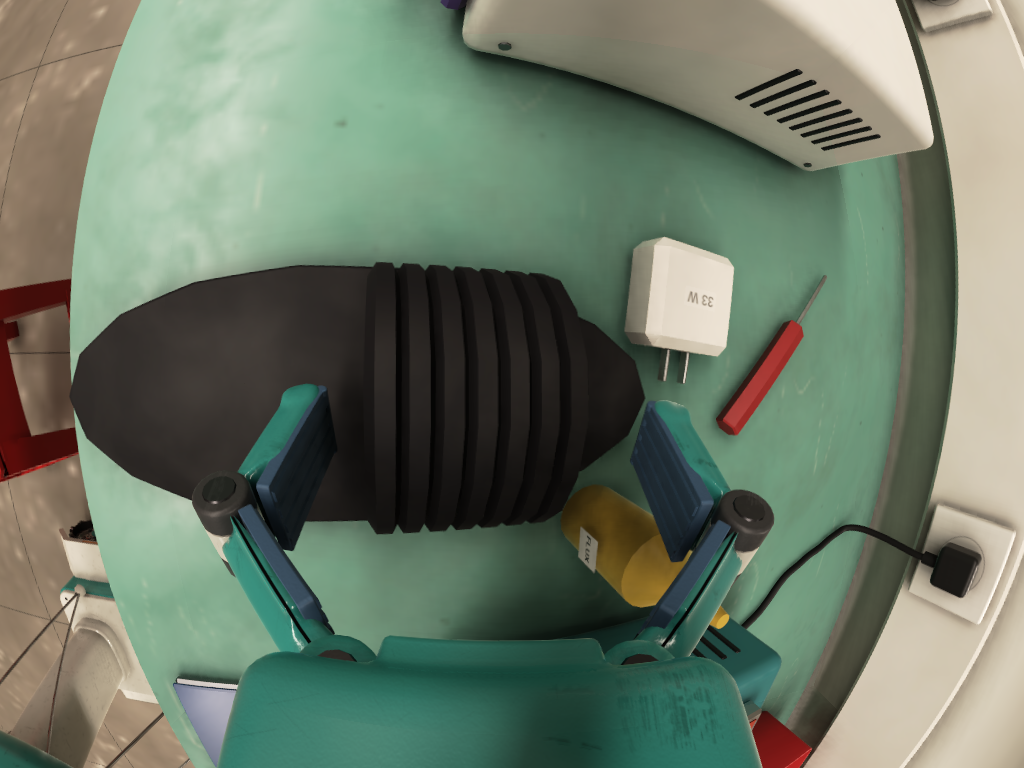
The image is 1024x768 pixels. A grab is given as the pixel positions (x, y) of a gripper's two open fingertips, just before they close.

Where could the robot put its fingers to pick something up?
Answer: [[634, 360], [701, 243]]

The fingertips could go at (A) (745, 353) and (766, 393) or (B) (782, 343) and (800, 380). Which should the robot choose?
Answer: A

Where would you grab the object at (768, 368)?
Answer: [[734, 350], [761, 414]]

